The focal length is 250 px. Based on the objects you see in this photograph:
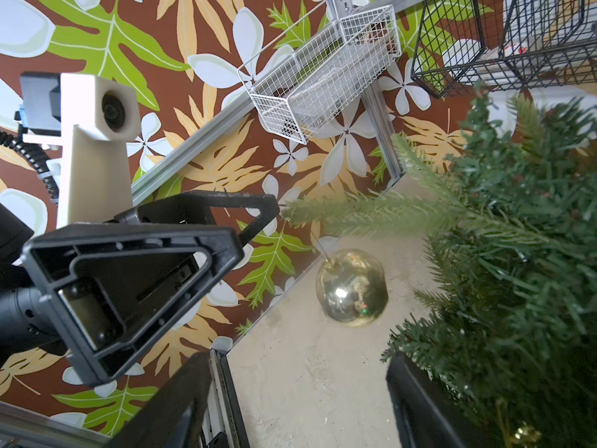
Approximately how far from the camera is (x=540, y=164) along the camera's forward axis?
0.402ft

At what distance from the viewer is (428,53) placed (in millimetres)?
491

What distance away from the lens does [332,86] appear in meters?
0.440

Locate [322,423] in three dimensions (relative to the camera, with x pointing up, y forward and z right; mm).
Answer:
(-313, 424, 41)

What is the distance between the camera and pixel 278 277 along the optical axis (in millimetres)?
716

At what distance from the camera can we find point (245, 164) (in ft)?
1.890

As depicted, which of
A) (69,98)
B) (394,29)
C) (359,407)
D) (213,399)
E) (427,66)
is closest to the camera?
(69,98)

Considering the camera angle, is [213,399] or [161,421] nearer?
[161,421]

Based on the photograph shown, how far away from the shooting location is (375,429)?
382 mm

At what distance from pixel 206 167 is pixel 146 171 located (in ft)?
0.372

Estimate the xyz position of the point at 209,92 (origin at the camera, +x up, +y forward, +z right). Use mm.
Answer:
(245, 497, -176)

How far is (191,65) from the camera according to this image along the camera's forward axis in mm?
470

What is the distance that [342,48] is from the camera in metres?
0.551

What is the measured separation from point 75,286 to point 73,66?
1.555ft

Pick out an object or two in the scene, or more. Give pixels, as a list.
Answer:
- gold ball [351,287]

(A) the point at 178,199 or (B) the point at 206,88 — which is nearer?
(A) the point at 178,199

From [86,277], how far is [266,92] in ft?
1.641

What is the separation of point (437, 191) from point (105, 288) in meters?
0.180
